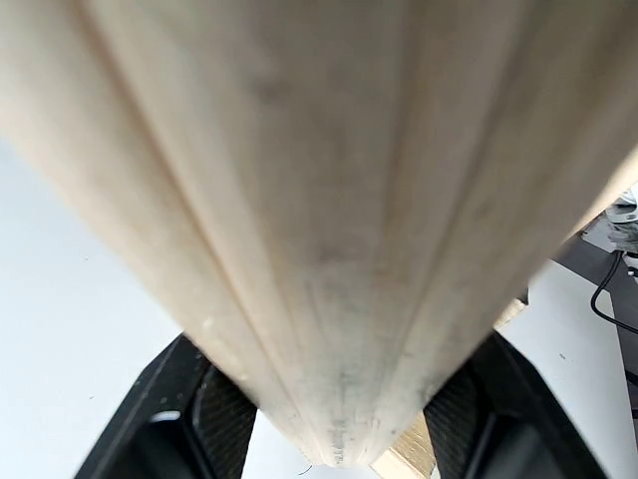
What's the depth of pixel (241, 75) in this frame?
The depth is 28 millimetres.

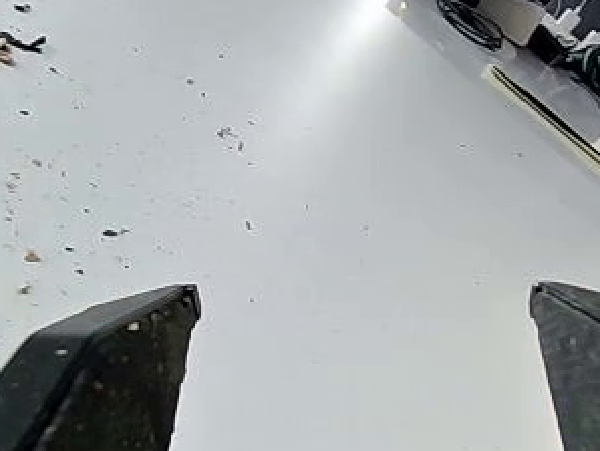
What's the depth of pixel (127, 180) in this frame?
The depth is 182 millimetres.

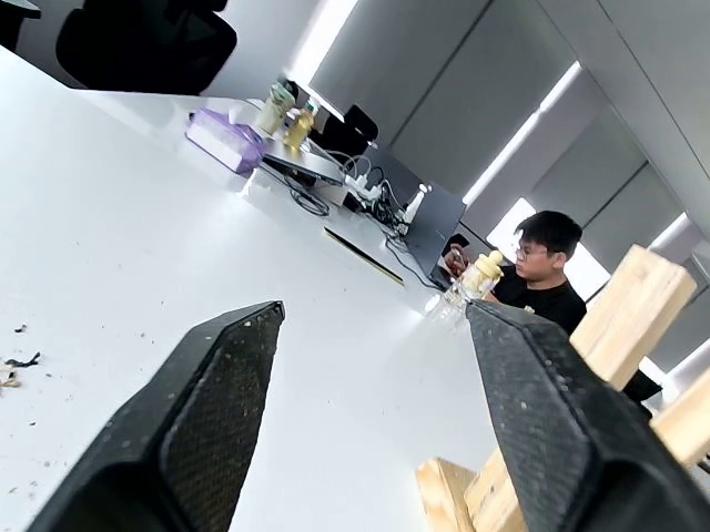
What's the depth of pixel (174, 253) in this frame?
The depth is 300 millimetres.

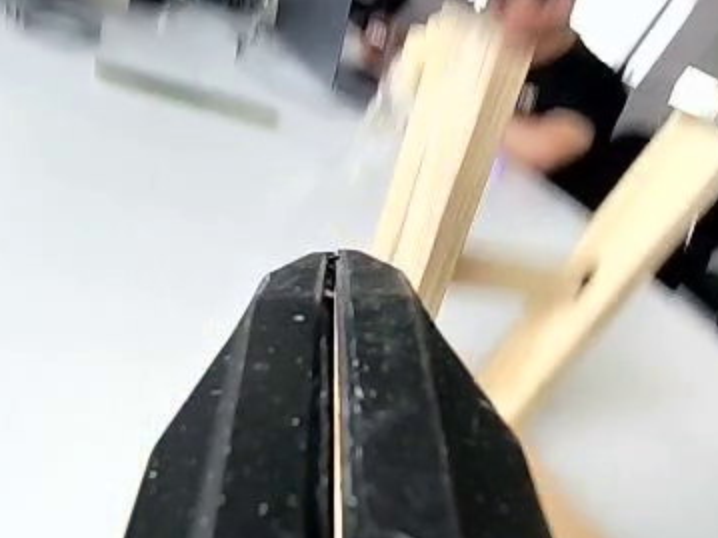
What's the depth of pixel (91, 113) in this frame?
The depth is 512 millimetres.

